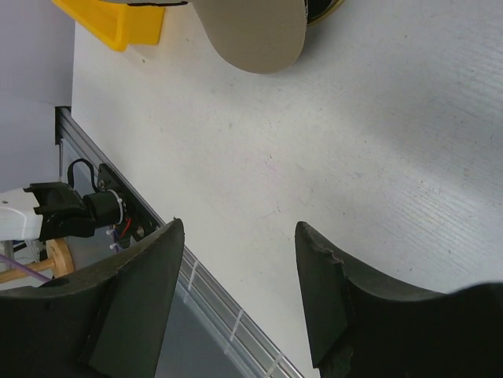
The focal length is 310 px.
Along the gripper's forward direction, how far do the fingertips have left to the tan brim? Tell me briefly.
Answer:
Looks like 0.162m.
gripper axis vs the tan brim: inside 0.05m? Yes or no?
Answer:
Yes
